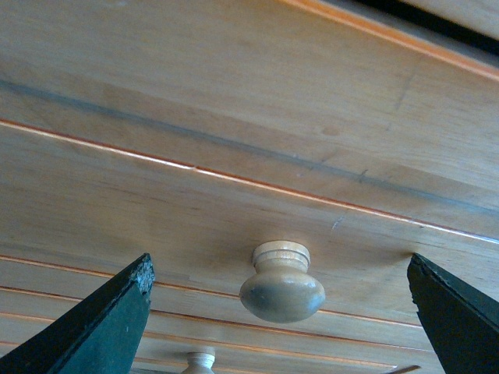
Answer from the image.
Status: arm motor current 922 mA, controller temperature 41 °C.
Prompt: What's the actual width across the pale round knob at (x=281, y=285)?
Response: 22 mm.

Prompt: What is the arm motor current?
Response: 922 mA

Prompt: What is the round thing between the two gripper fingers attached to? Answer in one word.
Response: Drawer

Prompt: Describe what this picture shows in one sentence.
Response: A close view of the front of a light wooden piece of furniture with drawers and round wooden knobs, with dark gripper fingers at the lower left and right edges.

